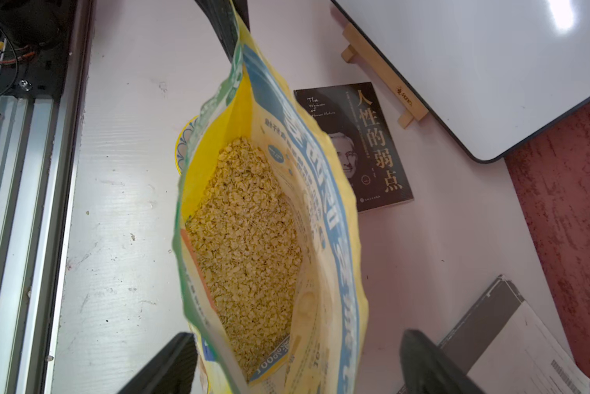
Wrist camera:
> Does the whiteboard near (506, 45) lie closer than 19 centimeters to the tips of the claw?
No.
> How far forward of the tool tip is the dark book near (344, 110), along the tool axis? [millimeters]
394 millimeters.
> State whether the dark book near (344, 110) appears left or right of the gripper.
Right.
